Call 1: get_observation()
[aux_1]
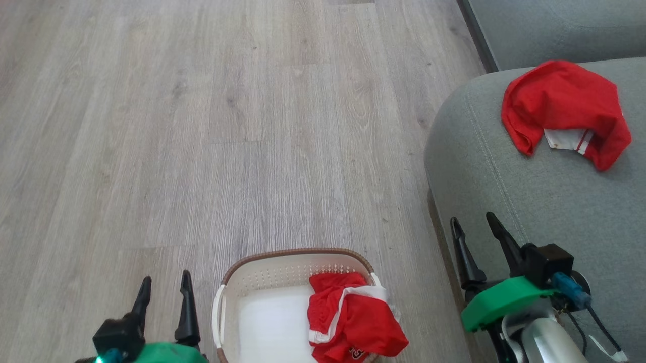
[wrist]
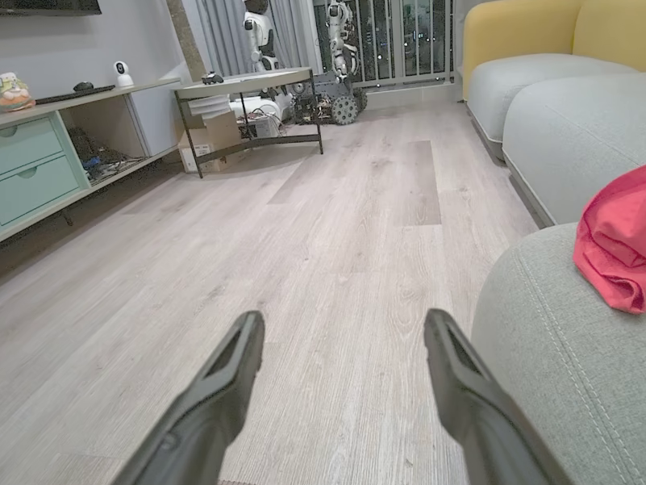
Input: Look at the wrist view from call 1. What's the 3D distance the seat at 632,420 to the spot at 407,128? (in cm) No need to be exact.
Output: Taking depth into account, the seat at 632,420 and the spot at 407,128 are 278 cm apart.
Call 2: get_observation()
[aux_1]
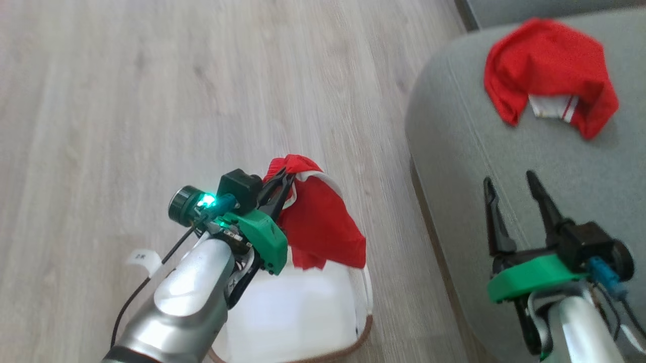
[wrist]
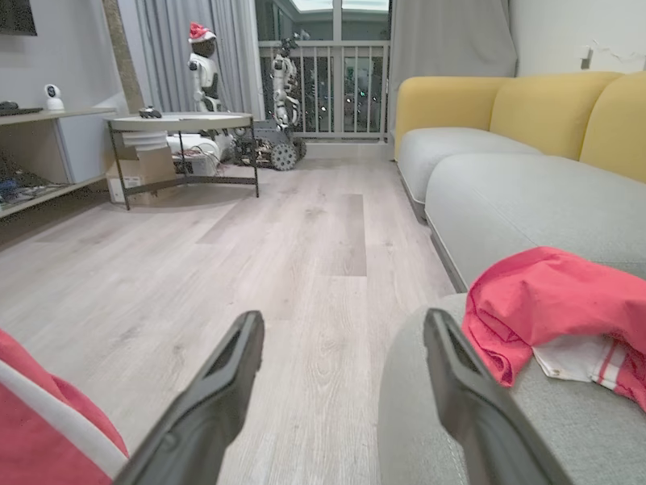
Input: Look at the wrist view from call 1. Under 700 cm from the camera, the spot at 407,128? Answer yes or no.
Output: yes
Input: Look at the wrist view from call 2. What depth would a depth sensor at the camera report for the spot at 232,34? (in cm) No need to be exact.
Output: The distance between the camera and the spot at 232,34 comes out to 369 cm.
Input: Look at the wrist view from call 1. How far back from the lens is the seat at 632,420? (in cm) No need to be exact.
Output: The seat at 632,420 appears at a camera distance of 25 cm.
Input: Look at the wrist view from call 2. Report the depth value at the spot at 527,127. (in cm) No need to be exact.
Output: The spot at 527,127 sits 220 cm from the camera.
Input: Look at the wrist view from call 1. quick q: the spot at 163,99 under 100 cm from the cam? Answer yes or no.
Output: no
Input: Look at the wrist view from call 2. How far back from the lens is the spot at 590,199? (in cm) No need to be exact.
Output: The camera sees the spot at 590,199 at a depth of 94 cm.
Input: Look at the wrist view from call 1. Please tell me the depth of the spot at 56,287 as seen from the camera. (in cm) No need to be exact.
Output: The camera sees the spot at 56,287 at a depth of 140 cm.
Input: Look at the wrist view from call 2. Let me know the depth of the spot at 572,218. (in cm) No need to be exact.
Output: From the lens, the spot at 572,218 is about 83 cm away.
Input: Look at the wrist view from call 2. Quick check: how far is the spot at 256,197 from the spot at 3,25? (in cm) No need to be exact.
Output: The spot at 3,25 lies at a distance from the spot at 256,197 of about 152 cm.
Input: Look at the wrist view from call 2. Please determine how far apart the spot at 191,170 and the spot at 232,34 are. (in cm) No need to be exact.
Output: The distance of the spot at 191,170 from the spot at 232,34 is about 150 cm.
